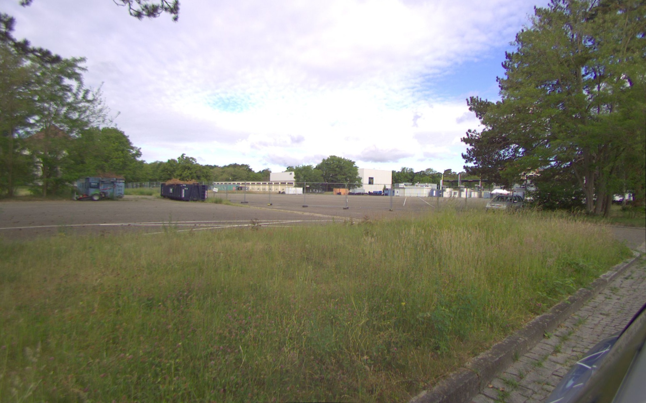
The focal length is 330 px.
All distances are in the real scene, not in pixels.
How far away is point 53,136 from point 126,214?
48.6 ft

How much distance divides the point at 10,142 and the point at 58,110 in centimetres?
558

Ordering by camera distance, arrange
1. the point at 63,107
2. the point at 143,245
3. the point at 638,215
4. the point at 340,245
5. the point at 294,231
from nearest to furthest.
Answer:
the point at 143,245
the point at 340,245
the point at 294,231
the point at 638,215
the point at 63,107

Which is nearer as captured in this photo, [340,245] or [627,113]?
[340,245]

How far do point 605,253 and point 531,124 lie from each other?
62.1 feet

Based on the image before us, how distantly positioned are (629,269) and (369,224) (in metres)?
5.86

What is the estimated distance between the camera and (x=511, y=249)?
578 cm

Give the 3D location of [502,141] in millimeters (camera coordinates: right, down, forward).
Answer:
(16489, -4866, 29975)

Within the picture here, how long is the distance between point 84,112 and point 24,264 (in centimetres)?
2616

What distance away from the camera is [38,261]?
15.1ft

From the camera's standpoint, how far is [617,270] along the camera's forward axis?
22.4 feet

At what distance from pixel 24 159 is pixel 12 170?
3.54ft

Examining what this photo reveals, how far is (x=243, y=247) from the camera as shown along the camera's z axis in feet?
19.6

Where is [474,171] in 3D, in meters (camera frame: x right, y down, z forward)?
(13.90, -2.26, 29.83)

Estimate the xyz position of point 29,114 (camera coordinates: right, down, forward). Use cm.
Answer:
(-1765, -490, 2041)

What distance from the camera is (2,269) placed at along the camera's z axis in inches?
162

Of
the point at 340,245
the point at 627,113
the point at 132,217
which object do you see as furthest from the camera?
the point at 627,113

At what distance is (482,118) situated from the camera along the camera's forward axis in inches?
1001

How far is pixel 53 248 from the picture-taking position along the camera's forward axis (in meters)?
5.18

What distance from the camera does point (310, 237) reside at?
22.3ft

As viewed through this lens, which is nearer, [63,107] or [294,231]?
[294,231]

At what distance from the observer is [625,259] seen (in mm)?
7745

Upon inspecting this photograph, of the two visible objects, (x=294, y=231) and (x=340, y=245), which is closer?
(x=340, y=245)
